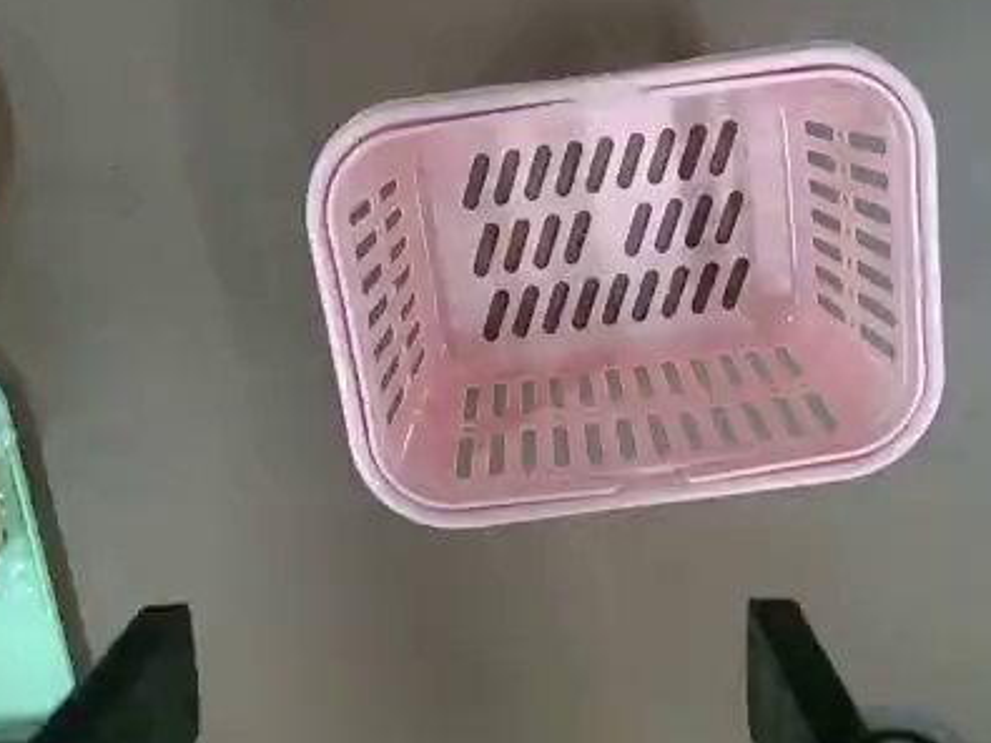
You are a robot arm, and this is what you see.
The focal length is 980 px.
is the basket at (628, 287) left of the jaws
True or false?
False.
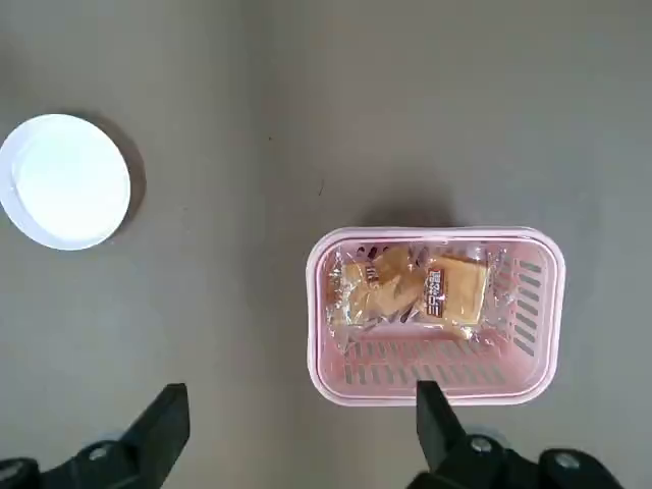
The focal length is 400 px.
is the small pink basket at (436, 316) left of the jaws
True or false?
False.
